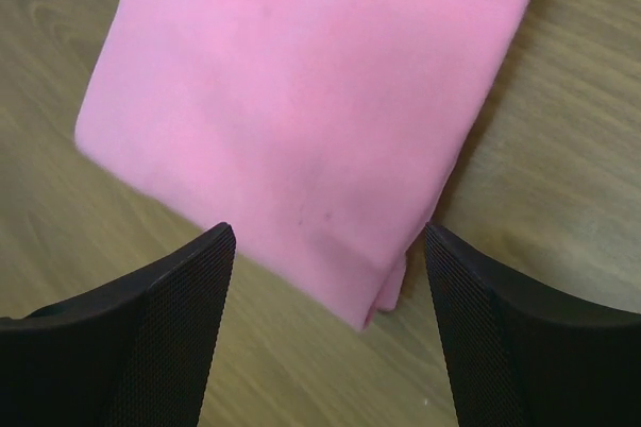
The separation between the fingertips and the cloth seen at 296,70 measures 4 inches.
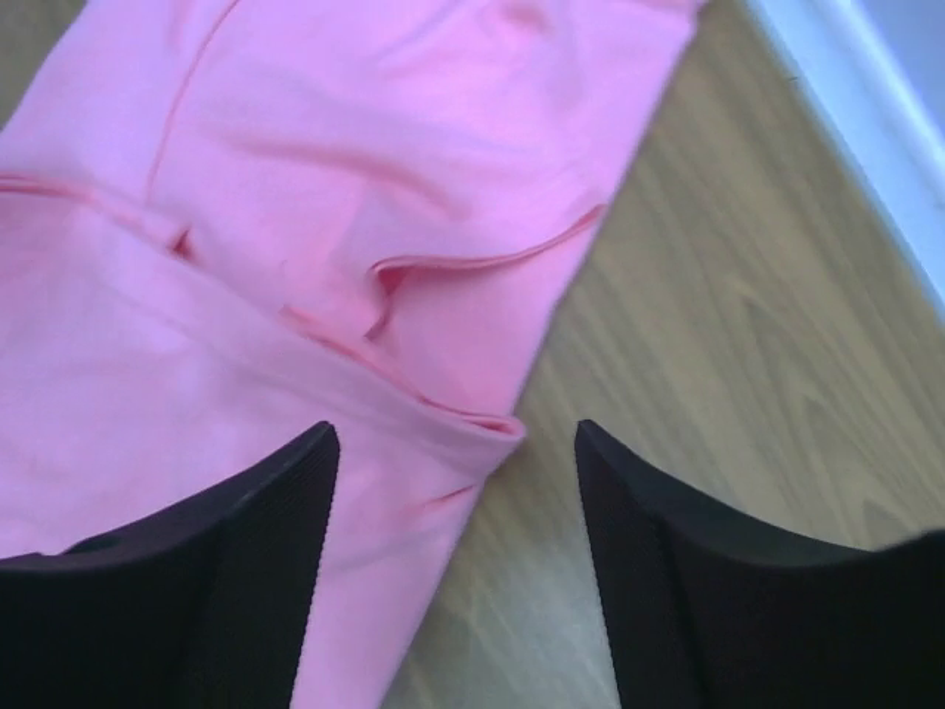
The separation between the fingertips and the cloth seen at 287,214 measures 5 inches.
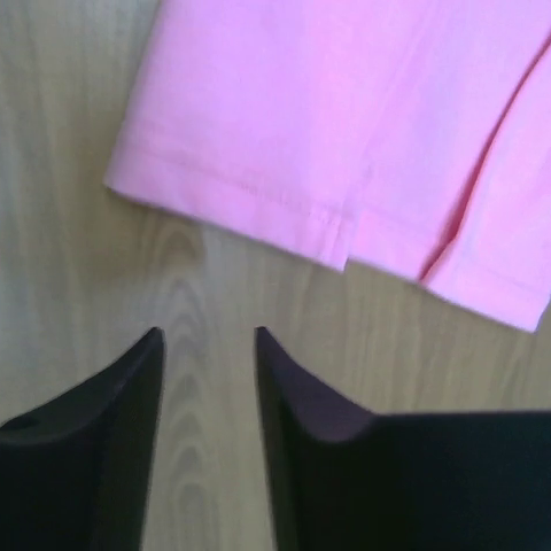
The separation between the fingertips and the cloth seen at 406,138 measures 5 inches.
